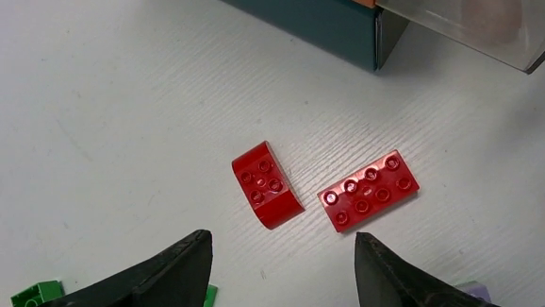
A person stands in front of the camera, facing it. Which of their hands, right or left, is farther from the flat red brick at [369, 191]?
Right.
Turn the picture a quarter turn counterclockwise: would the flat red brick at [369, 191] be below or above the curved red brick at [268, 183]?
Above.
